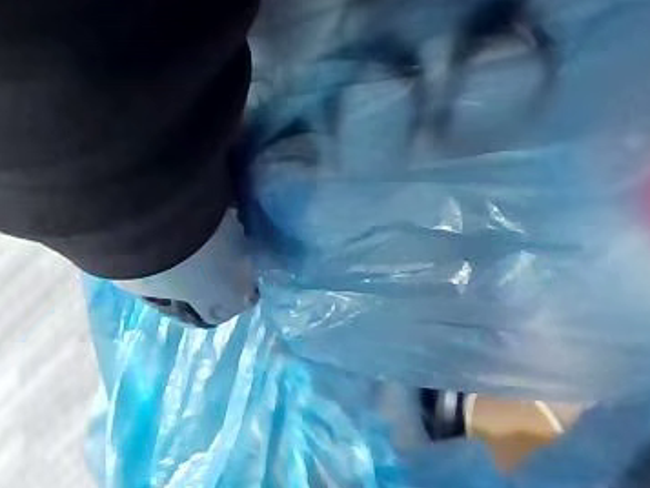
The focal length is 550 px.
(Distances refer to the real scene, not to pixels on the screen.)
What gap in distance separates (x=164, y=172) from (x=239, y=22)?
0.029 metres

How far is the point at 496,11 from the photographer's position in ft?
0.405

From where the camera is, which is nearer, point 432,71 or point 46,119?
point 46,119

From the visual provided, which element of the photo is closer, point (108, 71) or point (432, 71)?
point (108, 71)

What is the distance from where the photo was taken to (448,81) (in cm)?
12.2

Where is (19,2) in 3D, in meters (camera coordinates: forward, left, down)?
(0.061, 0.035, -0.028)

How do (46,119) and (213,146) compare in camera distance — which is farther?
(213,146)

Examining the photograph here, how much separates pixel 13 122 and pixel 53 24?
0.059ft

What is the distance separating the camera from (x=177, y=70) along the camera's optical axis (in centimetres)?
8.3

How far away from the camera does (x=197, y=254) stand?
0.113m

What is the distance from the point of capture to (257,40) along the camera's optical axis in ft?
0.399

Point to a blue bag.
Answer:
(554, 215)

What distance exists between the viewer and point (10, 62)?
0.067 m

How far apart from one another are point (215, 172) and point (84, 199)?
0.079 ft

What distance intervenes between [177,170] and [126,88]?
0.072ft

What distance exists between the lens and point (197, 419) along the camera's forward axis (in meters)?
0.161

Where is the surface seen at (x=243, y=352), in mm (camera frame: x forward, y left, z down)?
(154, 23, 30)

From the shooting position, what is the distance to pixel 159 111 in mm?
86
